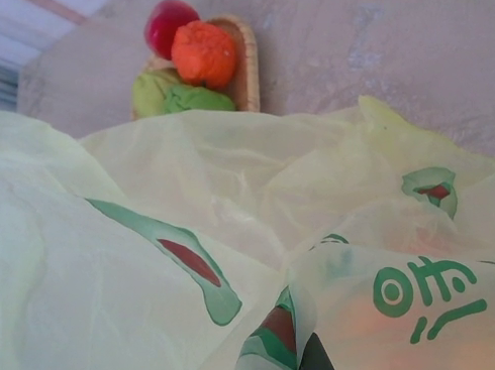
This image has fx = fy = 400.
(1) For the orange fruit, is its width over 10 cm? Return a boolean.
Solution: false
(2) I want to know how far the orange fruit located at 204,51 is from the red apple located at 170,14. Measure in centimetres. No need to be exact. Answer in a sentence.
Solution: I get 6 cm.
(3) Tell me how far into the scene the red apple sits, measured from the camera. Measure in centimetres. No need to be exact. Answer in a sentence.
Solution: The red apple sits about 37 cm away.
